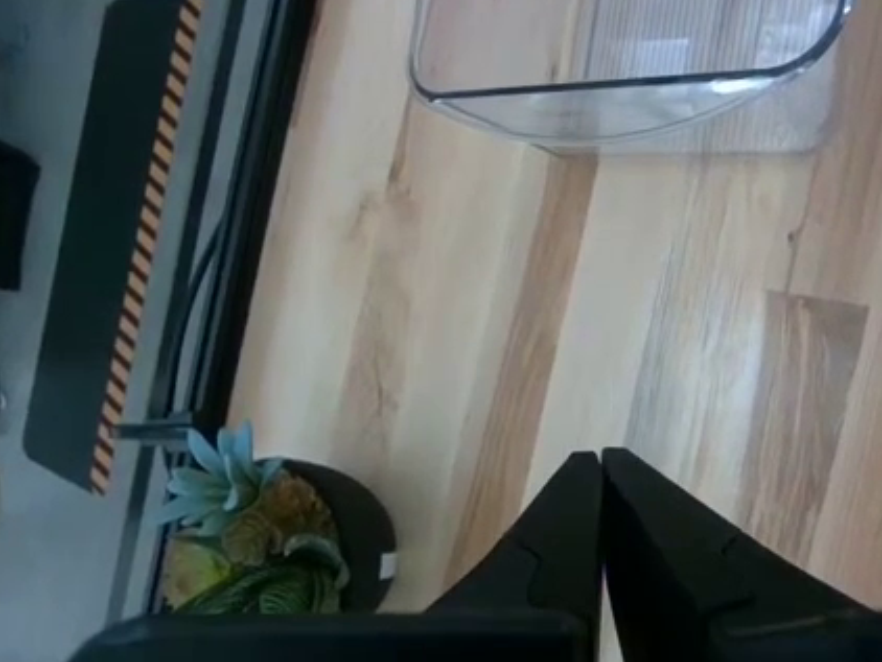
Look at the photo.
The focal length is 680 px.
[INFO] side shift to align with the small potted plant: left by 11.6 centimetres
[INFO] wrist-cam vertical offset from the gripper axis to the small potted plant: down by 11.5 centimetres
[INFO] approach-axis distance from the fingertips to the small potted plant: 14.4 centimetres
